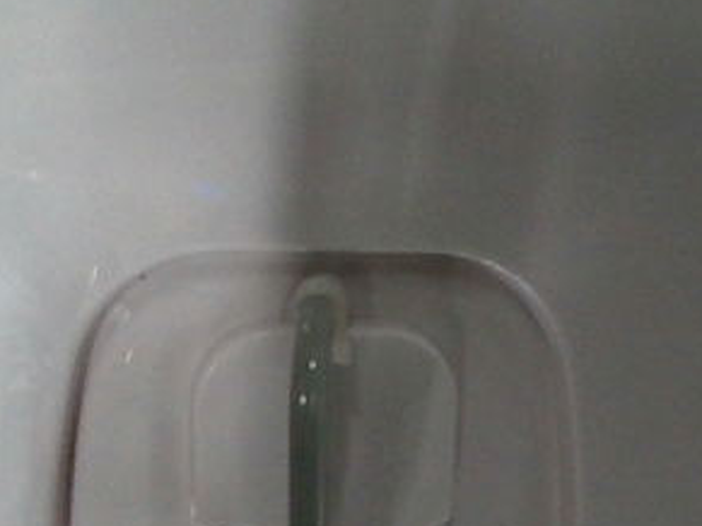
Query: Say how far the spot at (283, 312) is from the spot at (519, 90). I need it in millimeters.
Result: 59
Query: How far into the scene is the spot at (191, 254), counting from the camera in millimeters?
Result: 168
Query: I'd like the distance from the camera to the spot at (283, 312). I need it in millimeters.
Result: 171
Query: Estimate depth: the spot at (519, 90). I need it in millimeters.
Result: 169
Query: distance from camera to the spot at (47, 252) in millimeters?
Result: 164
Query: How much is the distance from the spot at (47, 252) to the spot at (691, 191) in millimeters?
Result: 118
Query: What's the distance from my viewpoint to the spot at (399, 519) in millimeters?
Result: 179
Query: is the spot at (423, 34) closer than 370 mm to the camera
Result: Yep
